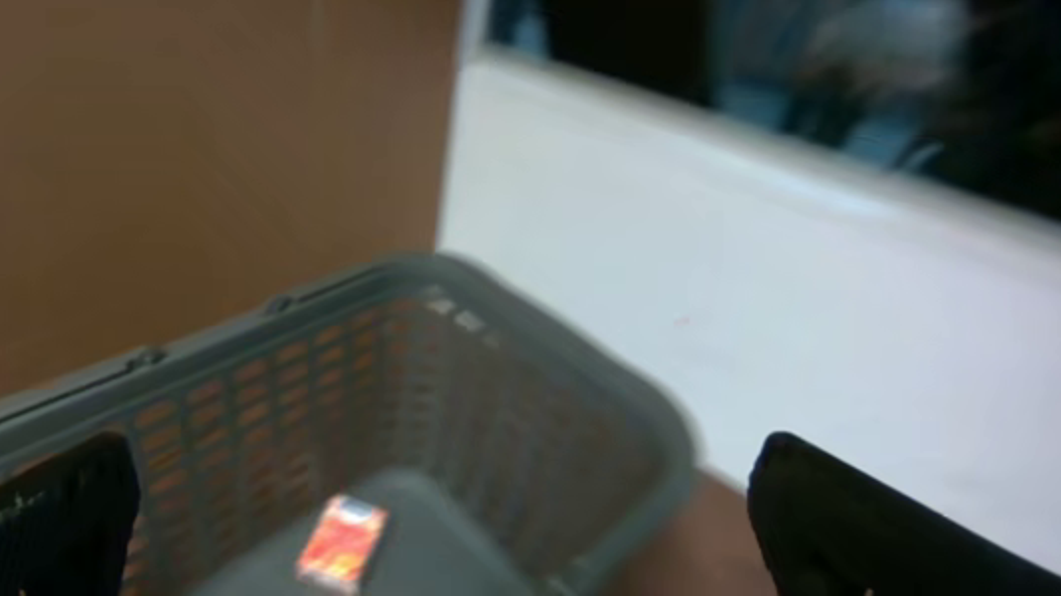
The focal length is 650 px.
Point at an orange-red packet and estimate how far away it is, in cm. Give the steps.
Location: (336, 555)
Edge pixels: (312, 532), (370, 556)
Span in the image = sqrt((370 - 312)^2 + (556 - 532)^2) = 63 px
True span ≈ 5.6 cm
Depth = focal length * true span / span in the image = 650 * 5.6 / 63 = 57.8 cm
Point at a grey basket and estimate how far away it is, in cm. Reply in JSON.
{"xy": [398, 390], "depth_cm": 61.6}
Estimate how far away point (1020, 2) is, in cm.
49.7
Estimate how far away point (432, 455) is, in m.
0.638
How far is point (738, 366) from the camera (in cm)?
68.1
